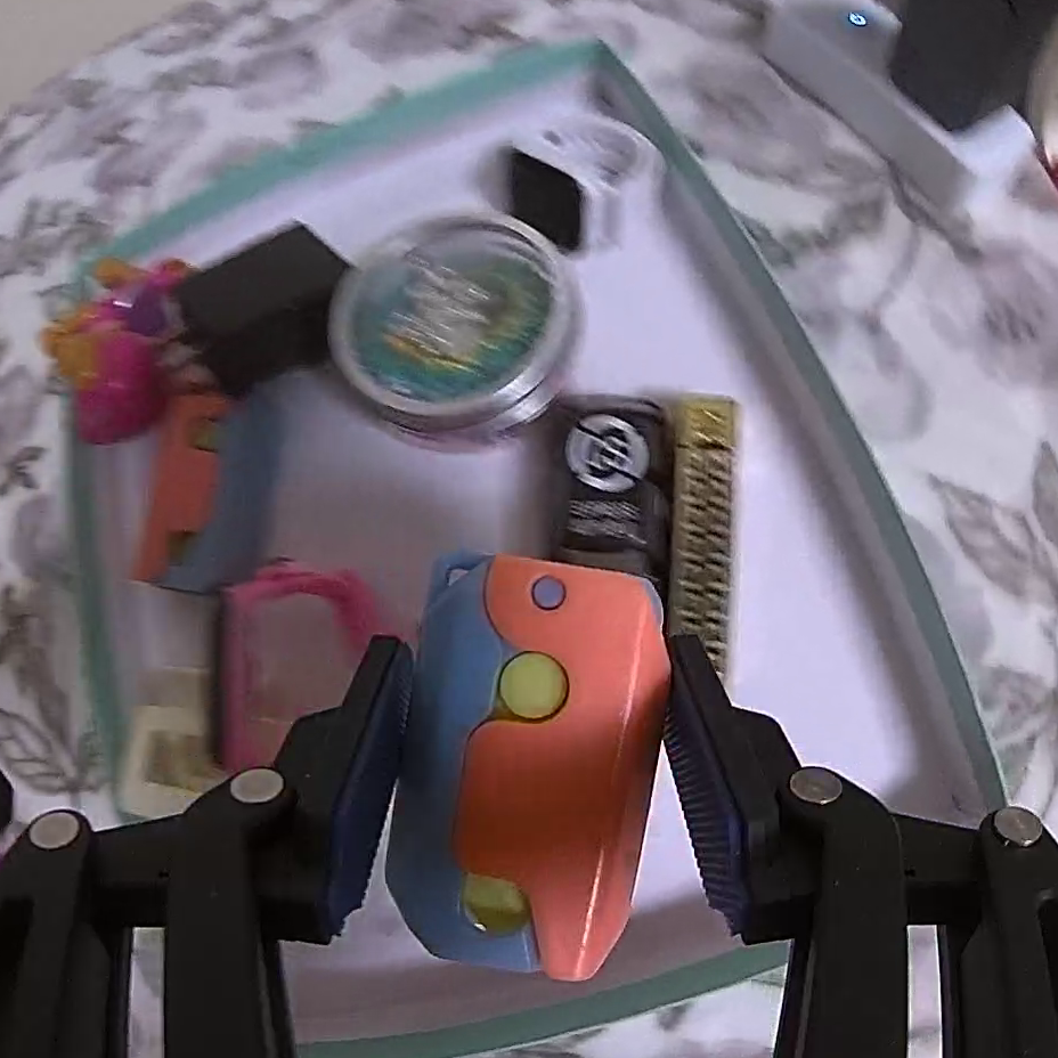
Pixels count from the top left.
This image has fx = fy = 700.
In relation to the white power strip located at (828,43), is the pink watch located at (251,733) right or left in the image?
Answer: left
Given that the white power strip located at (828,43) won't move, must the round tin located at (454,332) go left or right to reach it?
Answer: right
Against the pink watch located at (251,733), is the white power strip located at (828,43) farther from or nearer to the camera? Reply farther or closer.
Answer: farther
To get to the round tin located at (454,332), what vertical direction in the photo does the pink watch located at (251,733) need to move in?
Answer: up
